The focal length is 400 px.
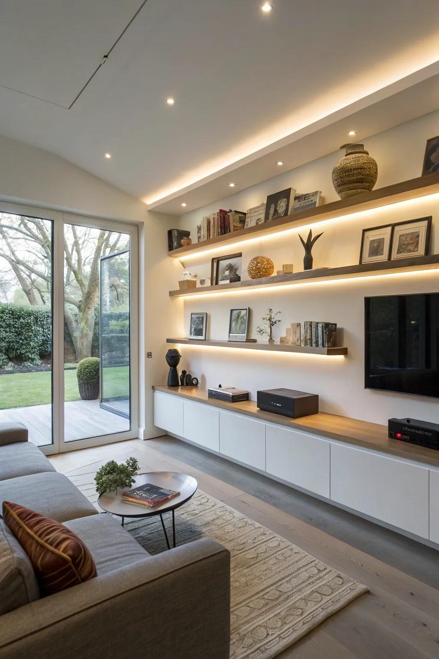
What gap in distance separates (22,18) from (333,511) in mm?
3865

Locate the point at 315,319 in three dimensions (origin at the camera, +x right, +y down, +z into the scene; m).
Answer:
(0.82, -0.08, 3.47)

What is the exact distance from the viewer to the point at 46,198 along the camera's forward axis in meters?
4.09

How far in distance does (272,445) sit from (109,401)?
91.4 inches

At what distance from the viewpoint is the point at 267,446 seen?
3311 mm

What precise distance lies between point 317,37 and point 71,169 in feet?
9.36

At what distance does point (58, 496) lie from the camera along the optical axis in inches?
85.7

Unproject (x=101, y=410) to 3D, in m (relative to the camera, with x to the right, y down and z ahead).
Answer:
(-1.37, 0.94, 4.73)

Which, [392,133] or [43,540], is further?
[392,133]

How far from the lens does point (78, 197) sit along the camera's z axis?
4.32 meters

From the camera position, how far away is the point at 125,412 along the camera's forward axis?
4926 millimetres

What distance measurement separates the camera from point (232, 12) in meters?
2.34

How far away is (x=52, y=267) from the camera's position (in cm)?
430

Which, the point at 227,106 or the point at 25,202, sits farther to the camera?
the point at 25,202

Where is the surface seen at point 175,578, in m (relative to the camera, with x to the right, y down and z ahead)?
(-0.14, 0.78, 1.26)

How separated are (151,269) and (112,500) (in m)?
3.14

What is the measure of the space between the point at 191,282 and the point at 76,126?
1.96 metres

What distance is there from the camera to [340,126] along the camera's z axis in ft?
9.30

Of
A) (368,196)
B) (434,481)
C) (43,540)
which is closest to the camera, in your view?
(43,540)

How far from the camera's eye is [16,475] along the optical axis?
2.49 metres

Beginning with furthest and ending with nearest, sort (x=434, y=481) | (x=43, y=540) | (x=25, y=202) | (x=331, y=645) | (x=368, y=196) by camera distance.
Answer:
(x=25, y=202), (x=368, y=196), (x=434, y=481), (x=331, y=645), (x=43, y=540)

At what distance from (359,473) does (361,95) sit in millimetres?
2524

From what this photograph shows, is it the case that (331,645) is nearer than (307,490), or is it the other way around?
(331,645)
